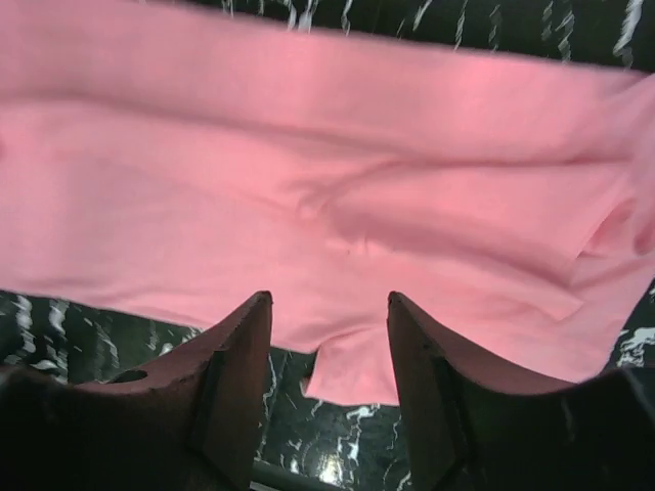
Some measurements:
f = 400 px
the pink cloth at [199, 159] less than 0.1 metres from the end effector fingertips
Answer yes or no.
no
